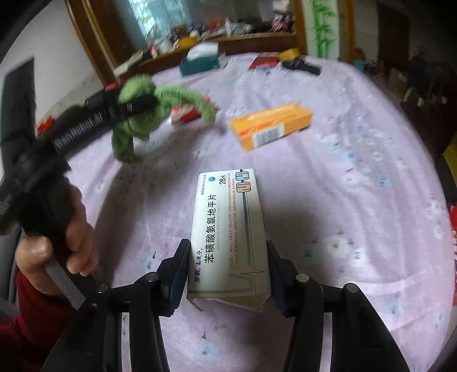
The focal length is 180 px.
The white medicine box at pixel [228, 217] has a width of two inches.
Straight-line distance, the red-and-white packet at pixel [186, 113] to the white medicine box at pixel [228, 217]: nine inches.
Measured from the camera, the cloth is eight inches away.
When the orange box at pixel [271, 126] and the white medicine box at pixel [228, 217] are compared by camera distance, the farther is the orange box.
